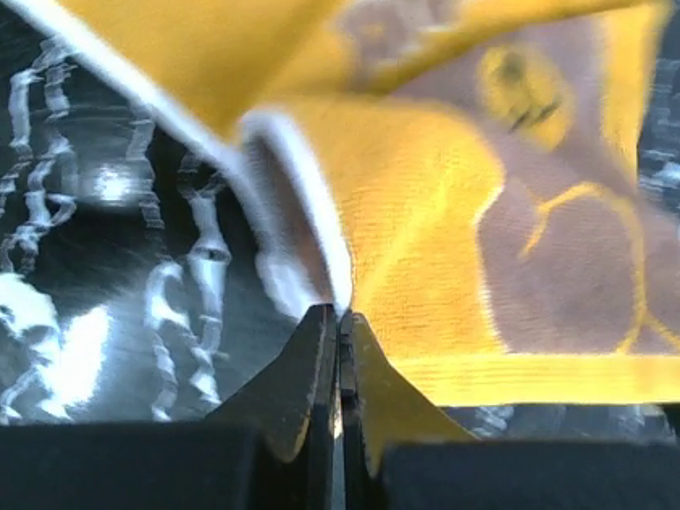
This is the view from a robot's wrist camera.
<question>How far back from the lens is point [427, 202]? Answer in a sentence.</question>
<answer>Point [427, 202] sits 16.9 cm from the camera.</answer>
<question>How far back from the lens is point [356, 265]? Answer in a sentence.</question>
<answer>Point [356, 265] sits 15.4 cm from the camera.</answer>
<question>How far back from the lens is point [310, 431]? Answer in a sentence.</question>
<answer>Point [310, 431] sits 7.8 cm from the camera.</answer>
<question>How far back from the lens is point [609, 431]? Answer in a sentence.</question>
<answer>Point [609, 431] sits 36.5 cm from the camera.</answer>
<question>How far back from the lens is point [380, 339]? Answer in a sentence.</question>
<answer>Point [380, 339] sits 15.8 cm from the camera.</answer>
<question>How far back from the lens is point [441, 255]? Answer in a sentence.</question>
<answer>Point [441, 255] sits 17.2 cm from the camera.</answer>
